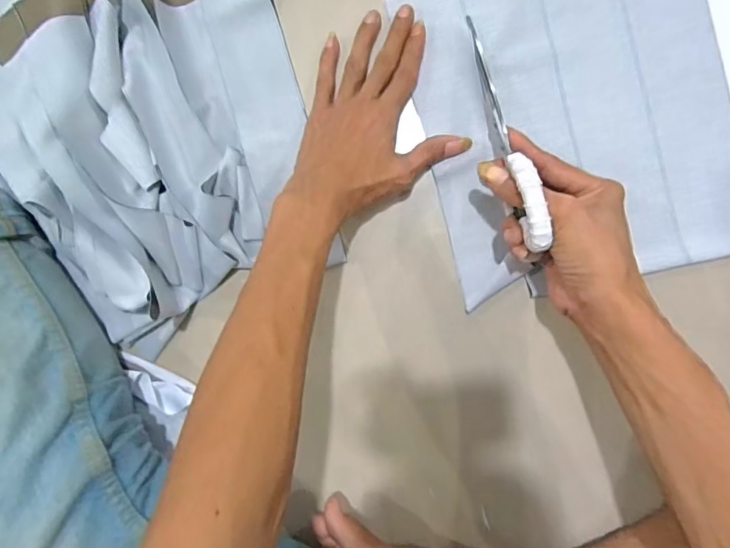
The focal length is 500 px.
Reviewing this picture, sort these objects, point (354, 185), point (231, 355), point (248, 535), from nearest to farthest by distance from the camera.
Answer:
1. point (248, 535)
2. point (231, 355)
3. point (354, 185)

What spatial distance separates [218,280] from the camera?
422mm

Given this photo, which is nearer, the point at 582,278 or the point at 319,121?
the point at 582,278

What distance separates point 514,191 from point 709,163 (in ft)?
0.580

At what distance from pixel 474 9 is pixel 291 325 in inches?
11.82

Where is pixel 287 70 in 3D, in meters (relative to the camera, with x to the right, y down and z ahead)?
(-0.068, -0.176, 0.423)

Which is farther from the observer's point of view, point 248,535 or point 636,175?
point 636,175

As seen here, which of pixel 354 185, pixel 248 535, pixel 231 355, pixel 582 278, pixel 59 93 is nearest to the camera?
pixel 248 535

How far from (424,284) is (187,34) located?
0.295 meters

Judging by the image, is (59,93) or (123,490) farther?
(59,93)

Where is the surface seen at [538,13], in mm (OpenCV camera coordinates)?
(140, -211, 398)

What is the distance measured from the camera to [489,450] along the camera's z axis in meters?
0.421

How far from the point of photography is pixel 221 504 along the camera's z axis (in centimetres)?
22.8

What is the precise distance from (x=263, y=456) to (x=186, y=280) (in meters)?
0.226

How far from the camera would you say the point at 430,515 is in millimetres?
428

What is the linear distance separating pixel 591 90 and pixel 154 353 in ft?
1.420

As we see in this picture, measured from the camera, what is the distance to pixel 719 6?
385 millimetres

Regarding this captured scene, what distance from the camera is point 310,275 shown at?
32.1 cm

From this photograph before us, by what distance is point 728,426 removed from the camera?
28.8 cm

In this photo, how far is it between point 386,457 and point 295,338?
191mm

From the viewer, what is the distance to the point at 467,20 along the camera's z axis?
40.2cm

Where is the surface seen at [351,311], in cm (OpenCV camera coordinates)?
(-1.2, 3.2, 42.5)

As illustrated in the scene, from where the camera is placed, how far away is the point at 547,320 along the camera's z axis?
1.342 ft
